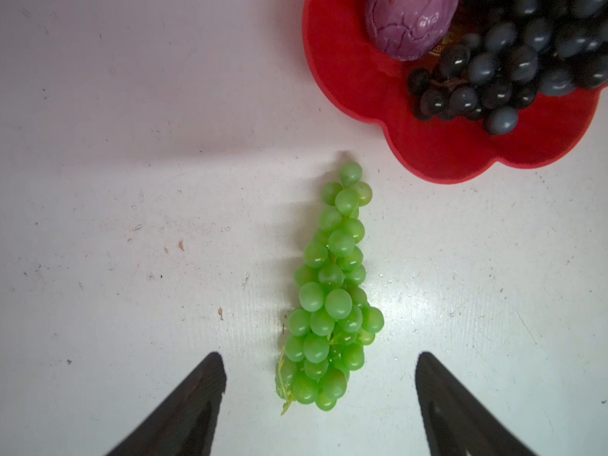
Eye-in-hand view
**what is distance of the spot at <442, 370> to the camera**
81 millimeters

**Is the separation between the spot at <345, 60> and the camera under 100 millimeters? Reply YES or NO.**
NO

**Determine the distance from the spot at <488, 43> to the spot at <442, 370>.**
195 millimeters

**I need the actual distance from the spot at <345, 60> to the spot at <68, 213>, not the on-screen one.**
238 millimeters

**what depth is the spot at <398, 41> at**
167 millimeters

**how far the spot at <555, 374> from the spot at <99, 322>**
451 millimeters

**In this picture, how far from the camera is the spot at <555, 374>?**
263 millimeters

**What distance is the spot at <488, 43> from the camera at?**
162 millimeters

